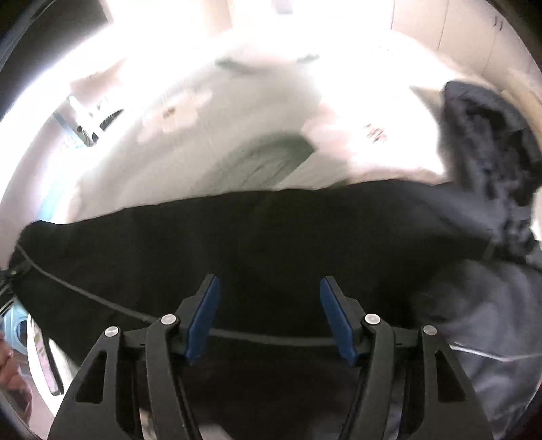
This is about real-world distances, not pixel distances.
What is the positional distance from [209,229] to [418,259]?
19.1 centimetres

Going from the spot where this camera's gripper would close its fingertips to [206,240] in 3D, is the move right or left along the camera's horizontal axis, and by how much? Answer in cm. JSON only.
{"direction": "left", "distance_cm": 5.7}

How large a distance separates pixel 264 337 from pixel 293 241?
0.266 ft

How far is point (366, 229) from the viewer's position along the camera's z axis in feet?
0.542

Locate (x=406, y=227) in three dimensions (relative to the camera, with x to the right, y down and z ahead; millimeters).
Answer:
(124, 2, 160)

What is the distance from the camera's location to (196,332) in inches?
3.04

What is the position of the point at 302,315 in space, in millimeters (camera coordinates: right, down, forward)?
(25, 69, 147)

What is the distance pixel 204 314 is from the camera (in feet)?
0.298

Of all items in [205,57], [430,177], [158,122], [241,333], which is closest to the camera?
[241,333]

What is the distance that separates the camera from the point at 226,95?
0.842 feet

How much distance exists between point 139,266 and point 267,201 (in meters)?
0.138

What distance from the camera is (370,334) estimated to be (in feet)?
0.223

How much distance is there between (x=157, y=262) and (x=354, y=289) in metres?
0.172

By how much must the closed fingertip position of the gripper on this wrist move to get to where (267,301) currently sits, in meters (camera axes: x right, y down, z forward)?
(-0.003, 0.022, 0.026)

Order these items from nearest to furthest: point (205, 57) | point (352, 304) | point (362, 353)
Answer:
point (362, 353), point (352, 304), point (205, 57)

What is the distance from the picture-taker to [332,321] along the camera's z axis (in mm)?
95

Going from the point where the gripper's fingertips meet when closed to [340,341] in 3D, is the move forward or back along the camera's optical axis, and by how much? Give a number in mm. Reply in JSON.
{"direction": "back", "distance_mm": 50}

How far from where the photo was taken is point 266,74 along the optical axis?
0.893 ft

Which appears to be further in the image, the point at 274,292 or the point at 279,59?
the point at 279,59

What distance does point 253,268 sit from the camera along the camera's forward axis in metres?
0.165

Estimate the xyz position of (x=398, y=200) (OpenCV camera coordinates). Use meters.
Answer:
(0.122, -0.023, 0.170)

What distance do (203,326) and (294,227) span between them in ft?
0.366

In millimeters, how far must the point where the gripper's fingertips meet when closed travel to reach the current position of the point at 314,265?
47

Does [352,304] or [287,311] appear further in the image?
[287,311]

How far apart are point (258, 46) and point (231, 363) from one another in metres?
0.559

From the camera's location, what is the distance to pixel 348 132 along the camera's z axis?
0.190 metres

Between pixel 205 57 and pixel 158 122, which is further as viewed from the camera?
pixel 205 57
